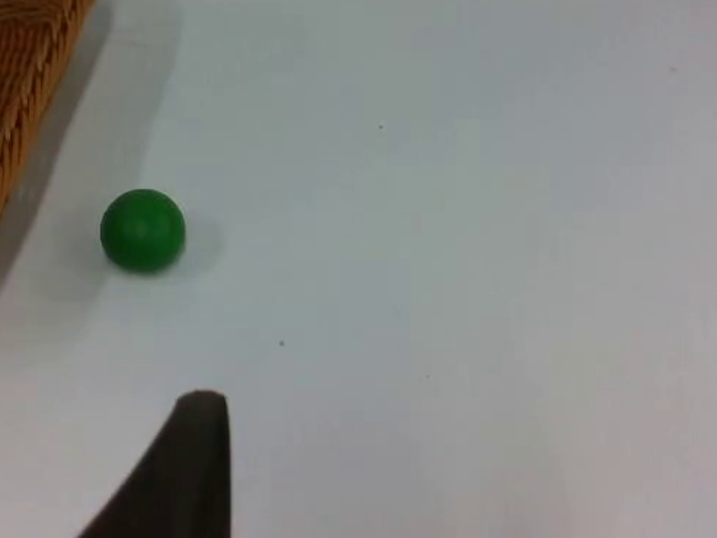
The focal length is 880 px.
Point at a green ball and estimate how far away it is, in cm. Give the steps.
Location: (143, 229)
Endpoints: (101, 231), (185, 231)
Span in pixels = 185 - 101 = 84 px
True span ≈ 4.3 cm
Depth = focal length · true span / span in pixels = 880 · 4.3 / 84 = 45.0 cm
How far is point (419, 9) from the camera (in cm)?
63.2
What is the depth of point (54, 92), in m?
0.56
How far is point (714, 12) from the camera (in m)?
0.64
